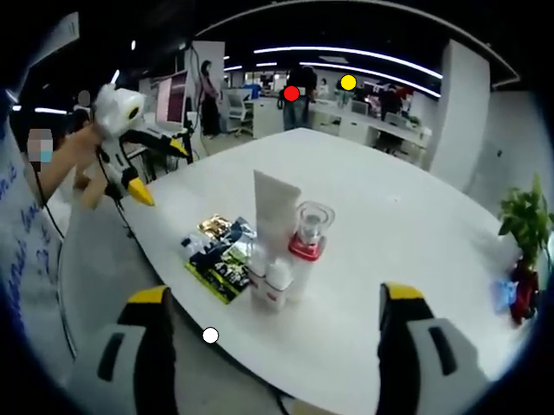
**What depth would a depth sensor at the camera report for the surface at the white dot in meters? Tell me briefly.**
Somewhere near 0.199 m.

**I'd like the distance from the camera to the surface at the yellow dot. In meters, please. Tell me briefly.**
3.960 m, roughly.

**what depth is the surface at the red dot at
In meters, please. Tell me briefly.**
Close to 2.073 m.

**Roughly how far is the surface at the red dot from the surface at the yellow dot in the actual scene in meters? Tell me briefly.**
3.324 m or so.

